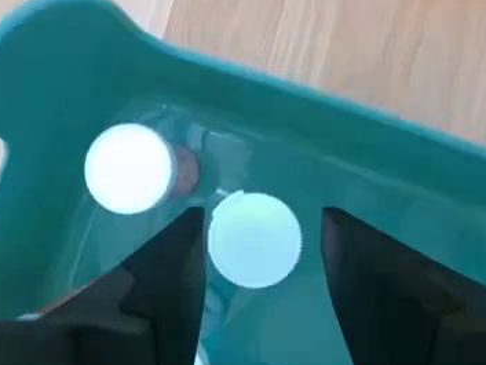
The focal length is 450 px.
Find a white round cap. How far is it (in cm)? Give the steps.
Position in the image: (128, 161)
Opposite edges: (84, 169), (174, 169)
Size in the image = 174 − 84 = 90 px
True size ≈ 2.6 cm
Depth = focal length × true size / size in the image = 450 × 2.6 / 90 = 13.0 cm
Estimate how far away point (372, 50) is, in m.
0.186
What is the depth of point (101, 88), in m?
0.164
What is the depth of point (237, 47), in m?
0.192
